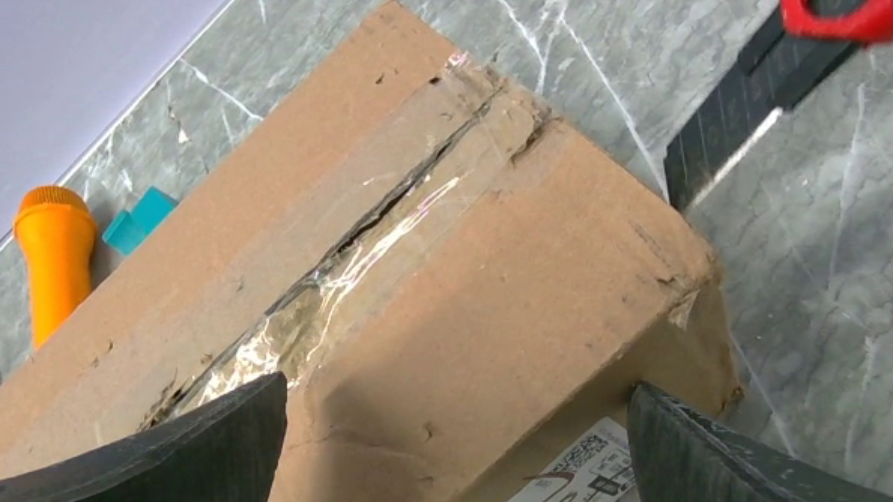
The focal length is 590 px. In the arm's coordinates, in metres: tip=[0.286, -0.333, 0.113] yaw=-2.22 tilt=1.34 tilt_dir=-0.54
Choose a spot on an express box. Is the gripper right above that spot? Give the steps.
Express box: pixel (451, 304)
Spot straight below the gripper: (455, 392)
Gap right in the picture ≈ 0.003 m
Gap up in the picture ≈ 0.020 m
Picture right, in the arm's axes = (cos(yaw), sin(yaw)) = (cos(-2.22), sin(-2.22)) = (-0.605, -0.797)
Picture up, in the arm's axes = (-sin(yaw), cos(yaw)) = (0.797, -0.605)
Move = gap right × picture right + gap up × picture up = 0.003 × (-0.605, -0.797) + 0.020 × (0.797, -0.605) = (0.014, -0.014) m
Target = tip + move = (0.286, -0.333) + (0.014, -0.014) = (0.300, -0.347) m
Distance to move = √(0.014² + (-0.014)²) = 0.01980 m
Lined up (within 0.02 m)? 0.01980 < 0.02, so yes
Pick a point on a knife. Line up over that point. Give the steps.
Knife: pixel (812, 48)
Spot straight below the gripper: (455, 392)
Gap right in the picture ≈ 0.089 m
Gap up in the picture ≈ 0.053 m
Picture right, in the arm's axes = (cos(yaw), sin(yaw)) = (cos(-2.22), sin(-2.22)) = (-0.605, -0.797)
Picture up, in the arm's axes = (-sin(yaw), cos(yaw)) = (0.797, -0.605)
Move = gap right × picture right + gap up × picture up = 0.089 × (-0.605, -0.797) + 0.053 × (0.797, -0.605) = (-0.012, -0.103) m
Target = tip + move = (0.286, -0.333) + (-0.012, -0.103) = (0.274, -0.436) m
Distance to move = √((-0.012)² + (-0.103)²) = 0.104 m
Lined up already (within 0.02 m)? 0.104 ≥ 0.02, so no
